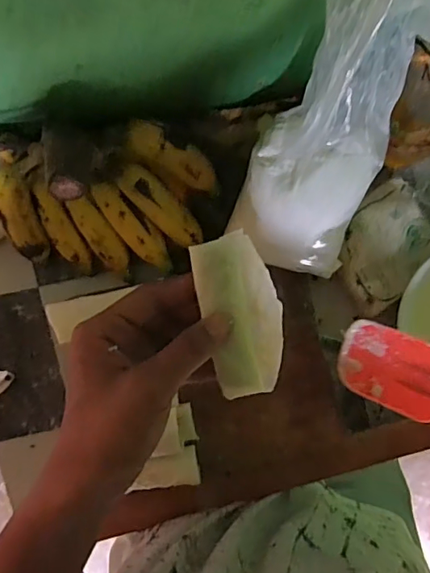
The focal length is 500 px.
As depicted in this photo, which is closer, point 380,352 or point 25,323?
point 380,352

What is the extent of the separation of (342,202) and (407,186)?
4.23 inches

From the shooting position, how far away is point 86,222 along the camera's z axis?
44.0 cm

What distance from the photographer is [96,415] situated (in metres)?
0.27

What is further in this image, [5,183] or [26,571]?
[5,183]

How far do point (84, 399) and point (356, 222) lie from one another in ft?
0.95

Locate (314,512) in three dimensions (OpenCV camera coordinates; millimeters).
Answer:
(100, 228, 487)

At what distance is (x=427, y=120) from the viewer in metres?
0.37

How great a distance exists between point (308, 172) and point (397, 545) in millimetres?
410

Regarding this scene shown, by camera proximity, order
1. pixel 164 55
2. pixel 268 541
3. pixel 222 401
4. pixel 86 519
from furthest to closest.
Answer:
pixel 222 401 → pixel 268 541 → pixel 164 55 → pixel 86 519

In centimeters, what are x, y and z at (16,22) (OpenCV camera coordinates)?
(-9.9, -13.2, 26.2)

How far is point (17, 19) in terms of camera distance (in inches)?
10.21

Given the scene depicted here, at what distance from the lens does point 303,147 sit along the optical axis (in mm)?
358

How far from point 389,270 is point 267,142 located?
0.18 meters

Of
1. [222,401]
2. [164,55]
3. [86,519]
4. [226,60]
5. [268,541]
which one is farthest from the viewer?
[222,401]

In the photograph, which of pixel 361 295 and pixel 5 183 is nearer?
pixel 5 183

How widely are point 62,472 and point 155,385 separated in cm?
7.3

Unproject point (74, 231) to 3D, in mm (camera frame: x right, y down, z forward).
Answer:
(-122, -47, 445)

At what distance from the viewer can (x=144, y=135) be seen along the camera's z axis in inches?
16.18

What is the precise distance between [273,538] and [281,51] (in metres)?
0.39

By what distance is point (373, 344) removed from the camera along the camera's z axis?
1.030ft

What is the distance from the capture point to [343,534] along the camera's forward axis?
0.49m

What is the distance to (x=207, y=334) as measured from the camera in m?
0.30
